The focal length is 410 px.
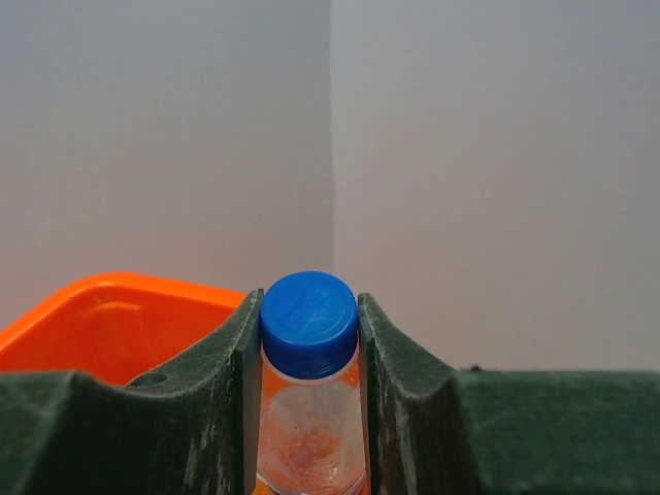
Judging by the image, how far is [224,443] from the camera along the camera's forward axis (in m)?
0.077

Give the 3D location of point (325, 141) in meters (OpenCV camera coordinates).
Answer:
(-0.010, -0.141, 0.524)

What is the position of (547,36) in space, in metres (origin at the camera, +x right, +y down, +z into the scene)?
(0.172, -0.173, 0.322)

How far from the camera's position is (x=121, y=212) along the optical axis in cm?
39.9

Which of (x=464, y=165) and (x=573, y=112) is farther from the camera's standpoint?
(x=464, y=165)

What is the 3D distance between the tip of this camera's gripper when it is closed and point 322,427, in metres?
0.049

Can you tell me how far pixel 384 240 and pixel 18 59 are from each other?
0.396m

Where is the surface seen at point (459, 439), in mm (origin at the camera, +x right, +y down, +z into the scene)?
(12, 18, 39)

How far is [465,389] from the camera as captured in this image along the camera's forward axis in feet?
0.124

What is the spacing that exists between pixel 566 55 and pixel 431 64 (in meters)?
0.127

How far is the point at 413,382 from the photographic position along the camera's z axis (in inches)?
2.79

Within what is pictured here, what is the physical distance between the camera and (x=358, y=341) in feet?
0.433

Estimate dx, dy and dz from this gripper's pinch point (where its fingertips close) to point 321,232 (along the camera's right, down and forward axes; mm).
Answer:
(-12, -46, 440)

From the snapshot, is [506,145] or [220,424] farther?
[506,145]

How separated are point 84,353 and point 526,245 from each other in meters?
0.405

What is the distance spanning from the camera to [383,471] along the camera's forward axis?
8.3 centimetres

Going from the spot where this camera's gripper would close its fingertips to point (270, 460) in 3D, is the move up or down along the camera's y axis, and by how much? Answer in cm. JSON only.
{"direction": "down", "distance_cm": 6.3}

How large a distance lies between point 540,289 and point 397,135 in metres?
0.218

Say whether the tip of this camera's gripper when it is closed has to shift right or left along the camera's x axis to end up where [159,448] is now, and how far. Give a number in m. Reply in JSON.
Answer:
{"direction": "left", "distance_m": 0.018}

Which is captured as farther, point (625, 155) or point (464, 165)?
point (464, 165)

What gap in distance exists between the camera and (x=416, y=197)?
456mm

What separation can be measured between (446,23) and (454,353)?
1.180ft

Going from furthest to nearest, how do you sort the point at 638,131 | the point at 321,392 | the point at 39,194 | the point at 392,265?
the point at 392,265, the point at 39,194, the point at 638,131, the point at 321,392

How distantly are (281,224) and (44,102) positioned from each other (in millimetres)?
282

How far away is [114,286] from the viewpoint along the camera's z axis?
0.339 m

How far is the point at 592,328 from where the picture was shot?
0.355m

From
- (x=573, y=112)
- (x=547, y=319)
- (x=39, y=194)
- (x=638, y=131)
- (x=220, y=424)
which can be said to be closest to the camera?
(x=220, y=424)
